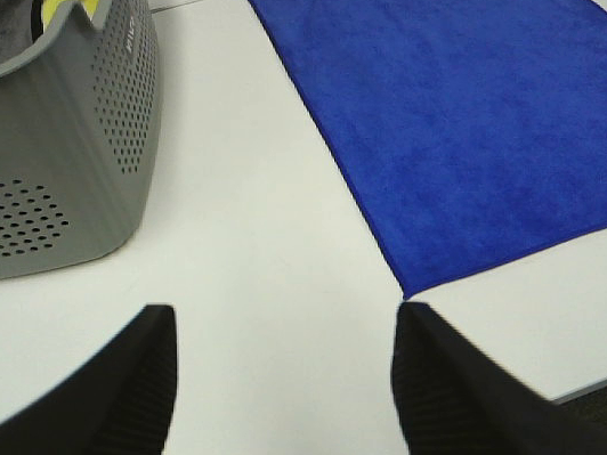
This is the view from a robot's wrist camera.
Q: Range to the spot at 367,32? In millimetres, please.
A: Depth: 606 millimetres.
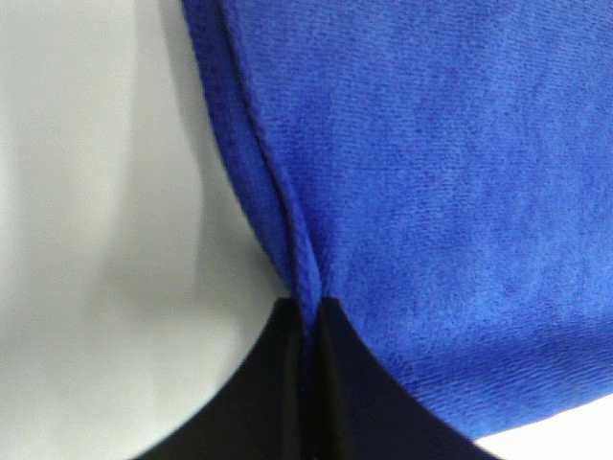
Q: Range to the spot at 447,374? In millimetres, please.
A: Depth: 152 millimetres.
